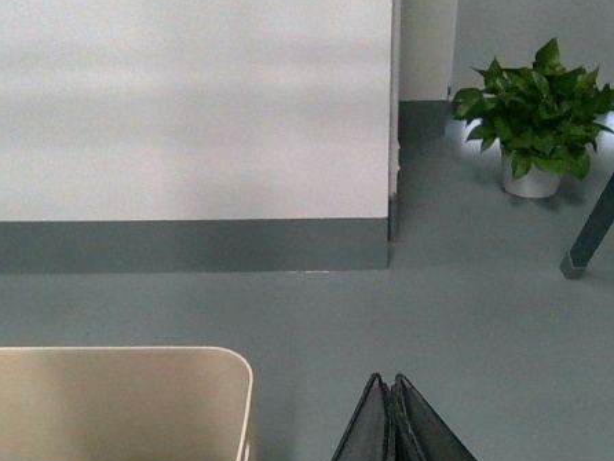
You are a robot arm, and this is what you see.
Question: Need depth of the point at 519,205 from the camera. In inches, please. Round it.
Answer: 54 inches

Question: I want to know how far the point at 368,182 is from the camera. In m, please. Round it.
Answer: 1.03 metres

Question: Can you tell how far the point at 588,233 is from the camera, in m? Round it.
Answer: 0.97 metres

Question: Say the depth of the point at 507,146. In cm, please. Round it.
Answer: 132 centimetres

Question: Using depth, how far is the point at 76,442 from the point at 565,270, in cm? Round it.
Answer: 91 centimetres

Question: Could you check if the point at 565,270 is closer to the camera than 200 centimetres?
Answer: yes

